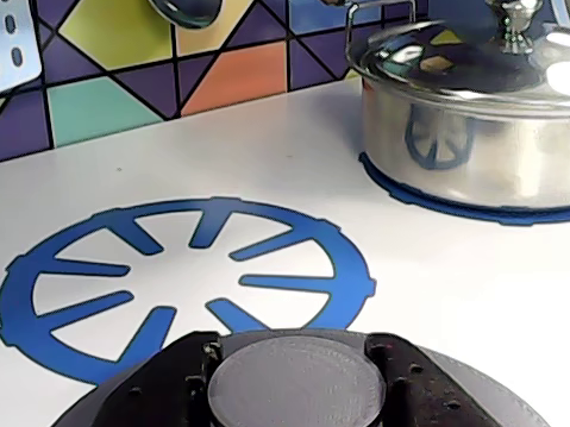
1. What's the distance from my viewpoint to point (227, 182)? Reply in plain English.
Its depth is about 10.6 inches.
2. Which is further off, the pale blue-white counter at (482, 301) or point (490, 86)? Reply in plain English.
Point (490, 86) is the farther one.
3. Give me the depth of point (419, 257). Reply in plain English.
Looks like 8.6 inches.
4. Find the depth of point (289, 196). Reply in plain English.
10.1 inches.
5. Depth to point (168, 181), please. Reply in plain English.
The camera is 10.7 inches from point (168, 181).
